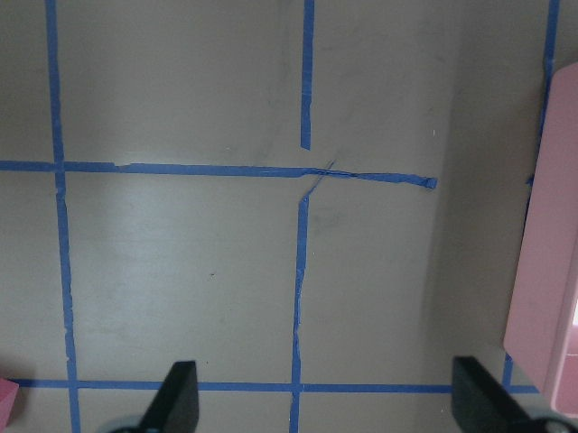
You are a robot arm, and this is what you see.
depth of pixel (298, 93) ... 40.7 cm
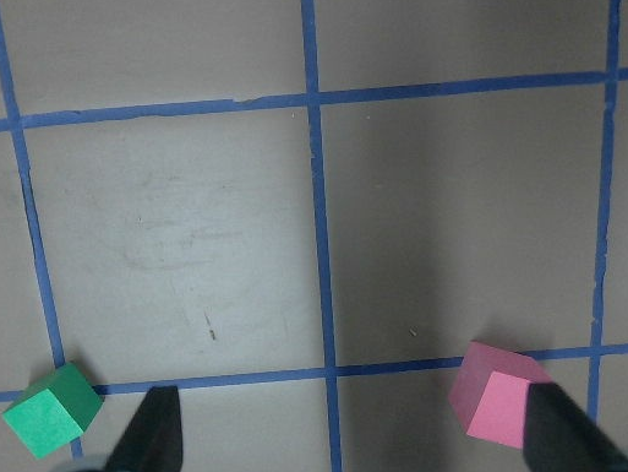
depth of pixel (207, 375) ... 50.7 cm
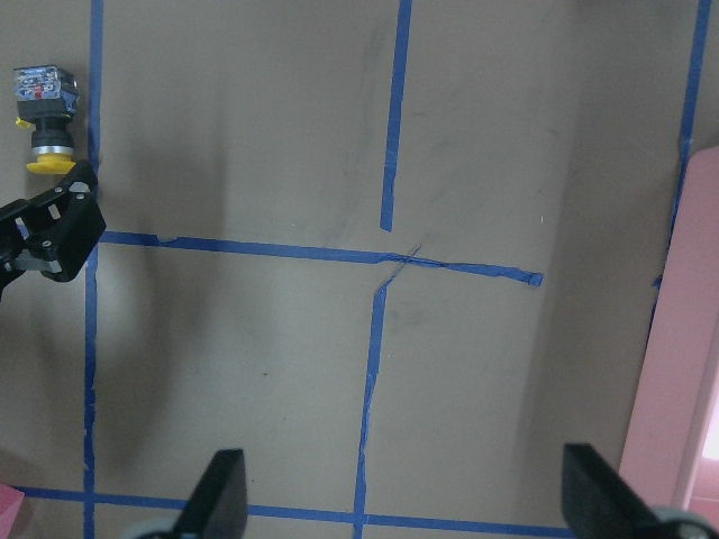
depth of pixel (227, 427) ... 45.4 cm
